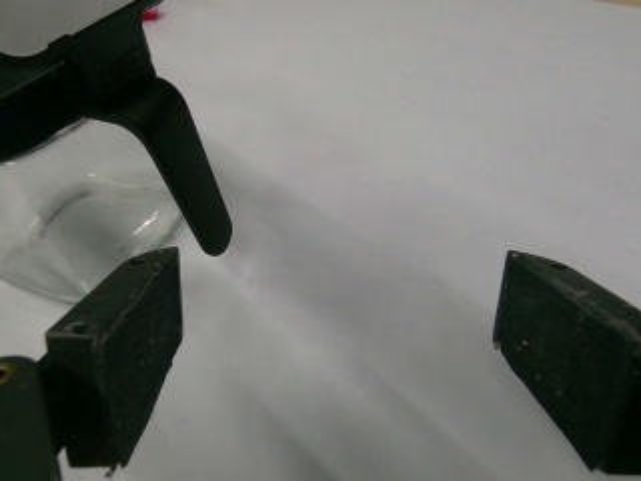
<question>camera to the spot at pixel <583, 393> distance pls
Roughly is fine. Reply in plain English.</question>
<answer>Depth: 3 inches.</answer>
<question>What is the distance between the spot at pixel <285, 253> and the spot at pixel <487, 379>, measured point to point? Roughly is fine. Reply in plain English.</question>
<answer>That's roughly 3 inches.</answer>
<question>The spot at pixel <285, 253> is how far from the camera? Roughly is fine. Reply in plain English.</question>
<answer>7 inches, roughly.</answer>
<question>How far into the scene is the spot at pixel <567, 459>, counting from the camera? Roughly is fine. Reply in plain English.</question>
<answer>Estimated at 5 inches.</answer>
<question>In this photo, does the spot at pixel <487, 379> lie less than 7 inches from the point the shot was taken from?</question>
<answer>Yep</answer>
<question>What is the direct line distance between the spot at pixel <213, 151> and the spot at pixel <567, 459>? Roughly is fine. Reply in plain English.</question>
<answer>Around 7 inches, point to point.</answer>
